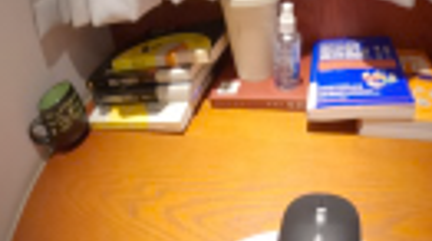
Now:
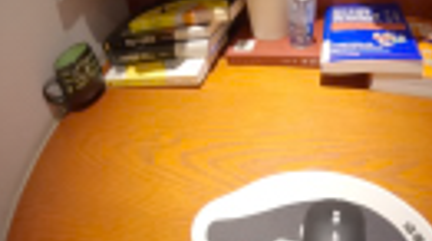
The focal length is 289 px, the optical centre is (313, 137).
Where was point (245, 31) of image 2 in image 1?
[229, 70]
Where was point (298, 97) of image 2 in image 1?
[284, 145]
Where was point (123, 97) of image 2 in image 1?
[107, 141]
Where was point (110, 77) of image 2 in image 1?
[94, 119]
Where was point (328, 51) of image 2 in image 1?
[315, 94]
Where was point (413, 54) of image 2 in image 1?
[405, 96]
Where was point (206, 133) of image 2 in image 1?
[189, 186]
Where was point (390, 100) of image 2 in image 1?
[380, 146]
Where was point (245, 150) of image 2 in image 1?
[230, 205]
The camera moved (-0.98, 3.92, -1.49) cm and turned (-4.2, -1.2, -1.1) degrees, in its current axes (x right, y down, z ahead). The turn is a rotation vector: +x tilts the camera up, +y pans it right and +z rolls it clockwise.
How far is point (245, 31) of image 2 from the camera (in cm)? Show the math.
Match in image 1: (229, 70)
Lens distortion: too large to triangulate
Estimated depth ≈ 49.9 cm
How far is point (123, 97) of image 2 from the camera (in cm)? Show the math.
Match in image 1: (107, 141)
Lens distortion: too large to triangulate
Estimated depth ≈ 41.5 cm
